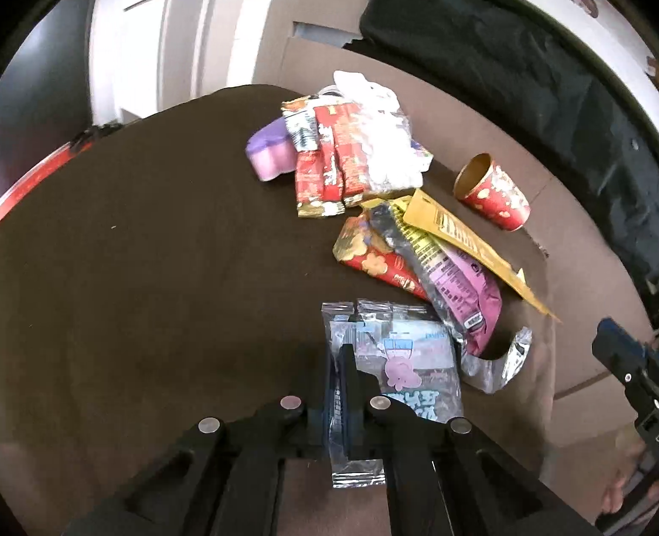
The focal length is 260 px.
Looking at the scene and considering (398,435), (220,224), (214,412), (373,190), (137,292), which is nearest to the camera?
(398,435)

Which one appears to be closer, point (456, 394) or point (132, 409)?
point (132, 409)

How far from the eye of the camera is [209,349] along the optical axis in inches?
4.15

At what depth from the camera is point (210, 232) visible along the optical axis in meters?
0.145

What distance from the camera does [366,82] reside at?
0.173 meters

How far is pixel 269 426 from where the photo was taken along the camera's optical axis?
2.51 inches

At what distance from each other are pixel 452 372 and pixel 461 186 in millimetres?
234

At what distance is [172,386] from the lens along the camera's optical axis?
91 mm

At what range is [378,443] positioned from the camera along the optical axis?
0.204 ft

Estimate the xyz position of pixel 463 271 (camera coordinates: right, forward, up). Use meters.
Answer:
(0.077, 0.137, -0.001)

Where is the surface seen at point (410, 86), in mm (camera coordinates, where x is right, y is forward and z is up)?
(104, 274, 242)

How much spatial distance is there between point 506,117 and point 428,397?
314 mm

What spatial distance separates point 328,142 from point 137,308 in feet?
0.493

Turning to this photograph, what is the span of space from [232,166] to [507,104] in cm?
30.1

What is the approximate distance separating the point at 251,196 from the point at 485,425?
8.34 inches

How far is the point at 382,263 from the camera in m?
0.146

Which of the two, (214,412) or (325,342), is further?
(325,342)

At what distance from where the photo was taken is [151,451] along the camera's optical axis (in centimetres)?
6.9

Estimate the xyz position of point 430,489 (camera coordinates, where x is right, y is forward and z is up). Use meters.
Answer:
(0.023, 0.040, -0.050)

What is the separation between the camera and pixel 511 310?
0.178m

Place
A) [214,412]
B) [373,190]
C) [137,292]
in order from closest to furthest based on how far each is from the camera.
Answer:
[214,412], [137,292], [373,190]

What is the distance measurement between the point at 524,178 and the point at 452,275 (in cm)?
25.7

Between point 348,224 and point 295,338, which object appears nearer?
point 295,338
